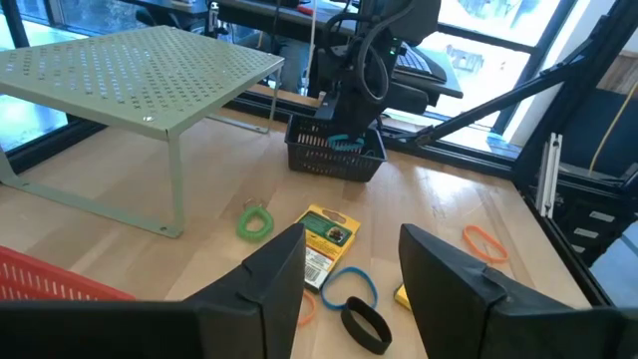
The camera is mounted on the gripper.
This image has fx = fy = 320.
Operator: What distance is the spot at pixel 611,304 from the camera at? Answer in centimetres.
Robot: 39
Operator: Which one is farther, camera-wise: the spot at pixel 619,124 or the spot at pixel 489,79?
Robot: spot at pixel 489,79
Operator: Of the spot at pixel 405,100 and the spot at pixel 530,239, which sits deeper in the scene?
Robot: spot at pixel 530,239
Operator: what is distance of the spot at pixel 258,103 to the camera
Answer in centimetres.
Robot: 66
Operator: Calculate the distance from the spot at pixel 489,79 to the spot at pixel 530,239. Answer in centimetres.
Robot: 331
Operator: What's the straight distance from the spot at pixel 258,103 over to the spot at pixel 619,124? Answer in centimetres.
Robot: 341
Operator: For this image, is the spot at pixel 296,139 less than 30 cm away from the camera?
Robot: No
